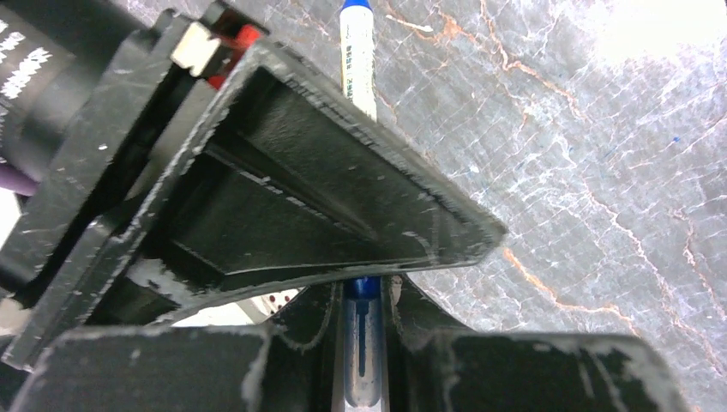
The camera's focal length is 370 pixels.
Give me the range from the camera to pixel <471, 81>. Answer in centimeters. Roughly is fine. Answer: around 26 centimeters
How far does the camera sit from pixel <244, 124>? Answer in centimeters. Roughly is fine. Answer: around 8 centimeters
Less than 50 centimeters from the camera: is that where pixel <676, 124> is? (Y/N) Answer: Y
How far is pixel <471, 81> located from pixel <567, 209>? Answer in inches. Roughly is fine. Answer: around 5 inches
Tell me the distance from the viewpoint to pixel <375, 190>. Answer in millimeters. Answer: around 92 millimeters
